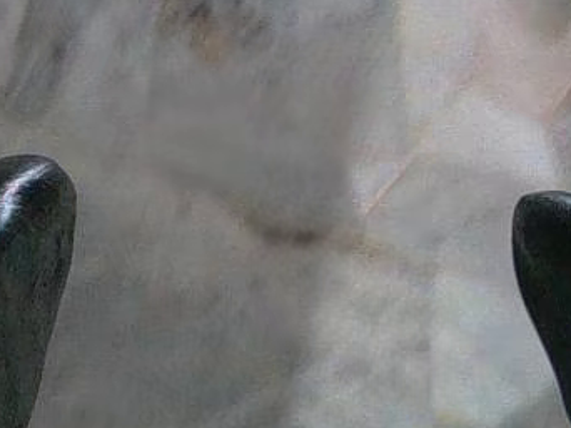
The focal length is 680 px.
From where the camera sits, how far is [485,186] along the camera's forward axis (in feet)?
2.598

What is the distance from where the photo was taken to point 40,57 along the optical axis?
831 mm

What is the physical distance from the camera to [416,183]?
79.1cm

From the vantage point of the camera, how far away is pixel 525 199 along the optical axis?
3.89 inches

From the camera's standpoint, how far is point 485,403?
28.51 inches

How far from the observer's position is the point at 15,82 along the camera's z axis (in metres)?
0.820

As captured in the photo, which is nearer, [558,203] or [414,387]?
[558,203]

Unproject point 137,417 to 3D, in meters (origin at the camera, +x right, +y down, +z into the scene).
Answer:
(-0.153, 0.209, 0.711)

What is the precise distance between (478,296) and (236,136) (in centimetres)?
32.6

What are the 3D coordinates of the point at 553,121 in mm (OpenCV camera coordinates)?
(320, -111, 820)

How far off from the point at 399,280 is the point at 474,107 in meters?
0.234

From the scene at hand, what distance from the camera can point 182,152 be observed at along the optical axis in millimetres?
794

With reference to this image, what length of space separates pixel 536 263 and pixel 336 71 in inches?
29.89

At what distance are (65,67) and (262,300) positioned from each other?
380 mm

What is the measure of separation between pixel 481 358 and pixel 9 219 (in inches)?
28.33

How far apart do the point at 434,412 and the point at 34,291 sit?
0.691 m

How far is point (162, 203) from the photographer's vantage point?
2.547ft

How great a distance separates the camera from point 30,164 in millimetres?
88

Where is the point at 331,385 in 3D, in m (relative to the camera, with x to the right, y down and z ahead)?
(0.047, 0.177, 0.724)

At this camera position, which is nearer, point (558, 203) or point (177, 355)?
point (558, 203)
